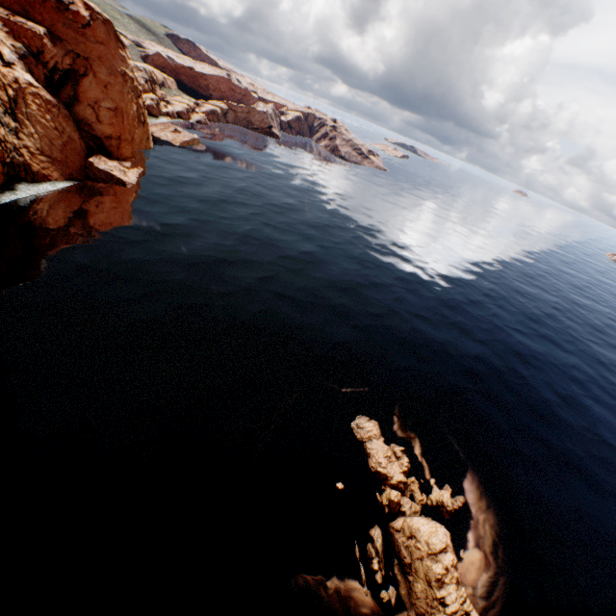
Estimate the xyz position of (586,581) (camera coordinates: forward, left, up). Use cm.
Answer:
(2181, -1973, -1939)

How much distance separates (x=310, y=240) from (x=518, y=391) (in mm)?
36602

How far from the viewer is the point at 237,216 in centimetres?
5081

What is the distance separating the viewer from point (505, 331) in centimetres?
4928

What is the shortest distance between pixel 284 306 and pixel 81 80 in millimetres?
45239

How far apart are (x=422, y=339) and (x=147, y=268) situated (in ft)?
110

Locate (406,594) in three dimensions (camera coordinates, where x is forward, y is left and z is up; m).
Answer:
(17.83, -5.71, -16.57)

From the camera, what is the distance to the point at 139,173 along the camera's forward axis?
51.4 m

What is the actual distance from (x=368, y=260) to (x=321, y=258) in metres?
9.81

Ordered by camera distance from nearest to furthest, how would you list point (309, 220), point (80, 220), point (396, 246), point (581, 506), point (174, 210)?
point (581, 506), point (80, 220), point (174, 210), point (309, 220), point (396, 246)

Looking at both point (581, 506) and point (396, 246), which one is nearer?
point (581, 506)

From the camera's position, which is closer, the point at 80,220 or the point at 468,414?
the point at 468,414

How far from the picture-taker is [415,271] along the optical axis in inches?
2233

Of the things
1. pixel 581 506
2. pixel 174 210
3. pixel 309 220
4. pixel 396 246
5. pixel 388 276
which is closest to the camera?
pixel 581 506

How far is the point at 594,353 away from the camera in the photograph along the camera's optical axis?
5369 centimetres

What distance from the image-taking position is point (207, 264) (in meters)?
37.3

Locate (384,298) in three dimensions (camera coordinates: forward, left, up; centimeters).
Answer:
(4484, -1114, 133)

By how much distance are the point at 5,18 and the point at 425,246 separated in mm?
74858

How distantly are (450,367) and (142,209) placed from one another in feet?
149

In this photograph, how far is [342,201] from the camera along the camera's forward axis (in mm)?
77625

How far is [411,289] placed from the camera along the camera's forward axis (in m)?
50.4

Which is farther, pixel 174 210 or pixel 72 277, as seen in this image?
pixel 174 210

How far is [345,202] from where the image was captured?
77812mm
